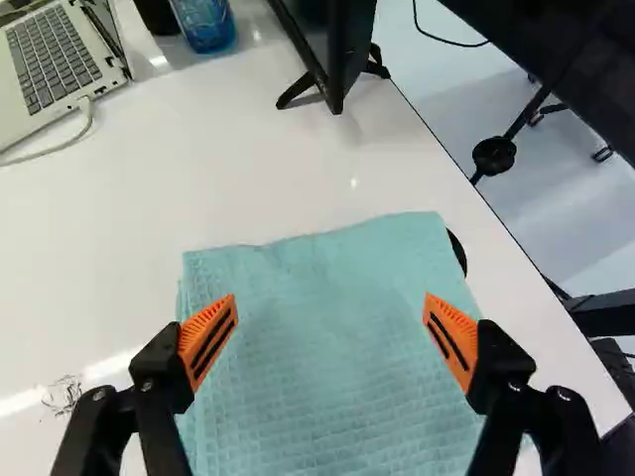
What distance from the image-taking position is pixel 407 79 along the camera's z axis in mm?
1437

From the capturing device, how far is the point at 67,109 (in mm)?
286

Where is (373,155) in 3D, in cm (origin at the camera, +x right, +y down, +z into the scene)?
(5.3, -10.4, 26.9)

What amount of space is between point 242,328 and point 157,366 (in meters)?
0.090

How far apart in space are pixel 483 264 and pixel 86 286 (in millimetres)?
372

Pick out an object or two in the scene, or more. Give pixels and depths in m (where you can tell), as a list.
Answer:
- towel (333,347): 0.189 m
- blue bottle (203,23): 0.303 m
- stand (333,51): 0.187 m
- laptop (55,60)

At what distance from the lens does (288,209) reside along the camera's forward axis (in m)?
0.245

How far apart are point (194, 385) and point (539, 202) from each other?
1.532 meters

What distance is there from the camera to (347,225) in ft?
0.780

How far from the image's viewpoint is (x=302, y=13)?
0.223 meters

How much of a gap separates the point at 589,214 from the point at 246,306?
5.398 ft

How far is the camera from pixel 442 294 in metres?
0.201

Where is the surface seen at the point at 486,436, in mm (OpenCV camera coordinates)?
(58, 69, 84)

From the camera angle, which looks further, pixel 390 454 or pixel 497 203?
pixel 497 203

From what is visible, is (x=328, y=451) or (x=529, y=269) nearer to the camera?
(x=328, y=451)

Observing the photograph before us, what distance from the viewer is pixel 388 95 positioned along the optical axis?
0.993ft

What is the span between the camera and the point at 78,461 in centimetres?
7.5

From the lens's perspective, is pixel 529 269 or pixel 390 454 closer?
pixel 390 454
